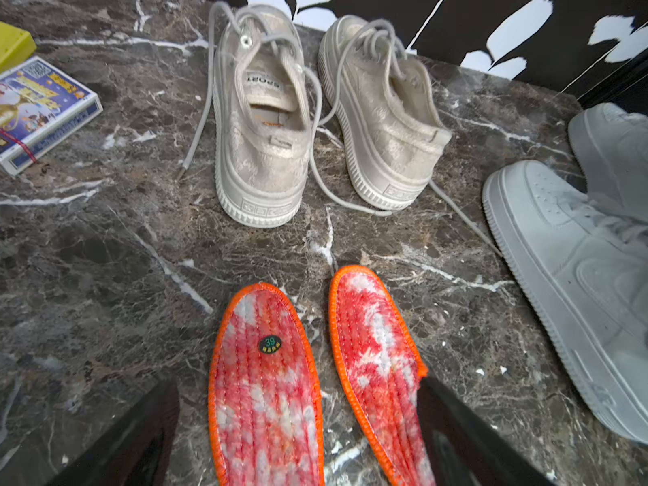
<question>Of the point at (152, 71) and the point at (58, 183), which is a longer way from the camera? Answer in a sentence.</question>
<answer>That's the point at (152, 71).</answer>
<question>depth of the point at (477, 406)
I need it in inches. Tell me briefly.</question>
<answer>10.2 in or so.</answer>
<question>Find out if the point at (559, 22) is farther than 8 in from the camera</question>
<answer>Yes.</answer>
